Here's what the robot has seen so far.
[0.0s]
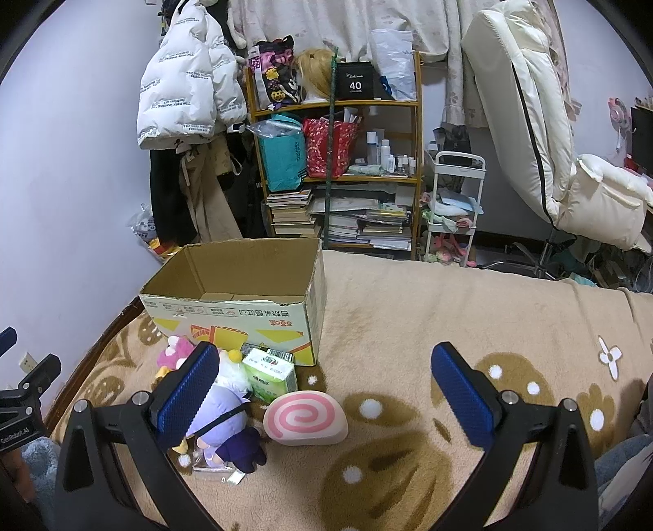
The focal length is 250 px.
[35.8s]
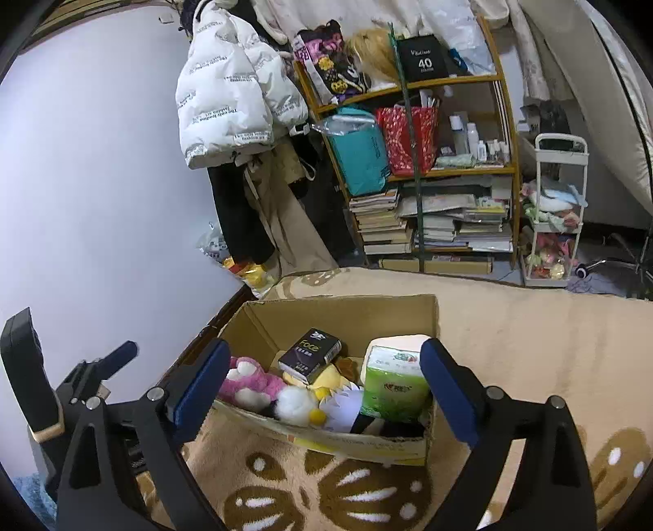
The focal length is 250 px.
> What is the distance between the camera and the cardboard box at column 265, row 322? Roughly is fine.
roughly 0.34m
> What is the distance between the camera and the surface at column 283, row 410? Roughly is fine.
roughly 0.22m
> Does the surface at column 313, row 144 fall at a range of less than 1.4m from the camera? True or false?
true
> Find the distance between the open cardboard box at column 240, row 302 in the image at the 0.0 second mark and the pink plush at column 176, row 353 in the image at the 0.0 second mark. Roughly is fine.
roughly 0.13m
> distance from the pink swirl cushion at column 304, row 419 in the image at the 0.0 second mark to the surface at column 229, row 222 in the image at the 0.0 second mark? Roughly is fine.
roughly 1.05m
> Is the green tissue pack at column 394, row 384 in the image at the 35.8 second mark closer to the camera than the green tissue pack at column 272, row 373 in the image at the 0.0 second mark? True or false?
true
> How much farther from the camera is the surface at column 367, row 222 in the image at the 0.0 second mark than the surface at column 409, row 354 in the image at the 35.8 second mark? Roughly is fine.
0.96m
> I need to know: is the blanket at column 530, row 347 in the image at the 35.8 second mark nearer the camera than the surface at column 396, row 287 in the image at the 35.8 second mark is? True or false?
true
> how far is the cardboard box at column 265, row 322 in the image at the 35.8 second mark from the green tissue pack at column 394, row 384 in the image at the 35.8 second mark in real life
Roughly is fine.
roughly 0.22m
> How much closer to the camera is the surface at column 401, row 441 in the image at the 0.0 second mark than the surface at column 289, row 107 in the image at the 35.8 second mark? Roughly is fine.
0.49m
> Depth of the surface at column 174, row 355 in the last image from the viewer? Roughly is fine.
roughly 1.00m
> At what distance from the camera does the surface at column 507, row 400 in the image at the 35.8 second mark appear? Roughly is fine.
roughly 0.06m
